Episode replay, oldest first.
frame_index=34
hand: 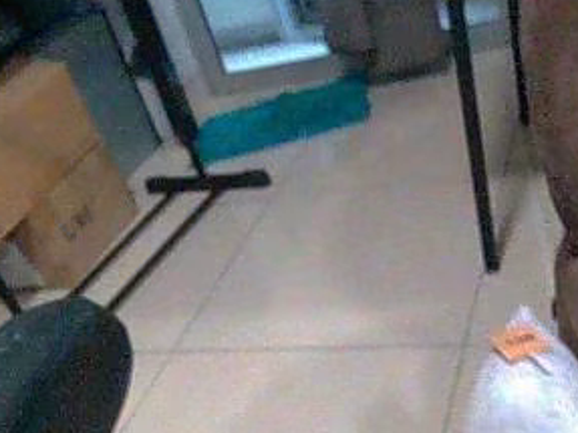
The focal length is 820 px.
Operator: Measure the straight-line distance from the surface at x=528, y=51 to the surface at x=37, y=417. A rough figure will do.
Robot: 72 cm.
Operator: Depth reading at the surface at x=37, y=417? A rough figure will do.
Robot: 7 cm.
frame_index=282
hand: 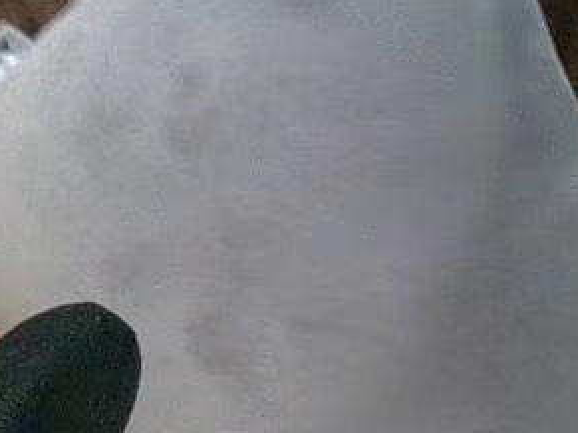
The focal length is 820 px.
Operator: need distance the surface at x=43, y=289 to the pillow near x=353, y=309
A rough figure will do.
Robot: 11 cm.
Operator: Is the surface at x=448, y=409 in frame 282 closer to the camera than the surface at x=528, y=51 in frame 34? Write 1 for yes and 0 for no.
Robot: 1
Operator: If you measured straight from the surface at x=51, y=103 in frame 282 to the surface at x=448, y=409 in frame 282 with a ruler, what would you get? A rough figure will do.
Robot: 16 cm.
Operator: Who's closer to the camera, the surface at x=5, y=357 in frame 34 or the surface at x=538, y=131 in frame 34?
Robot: The surface at x=5, y=357 in frame 34.
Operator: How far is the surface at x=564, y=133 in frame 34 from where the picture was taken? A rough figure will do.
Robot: 71 cm.
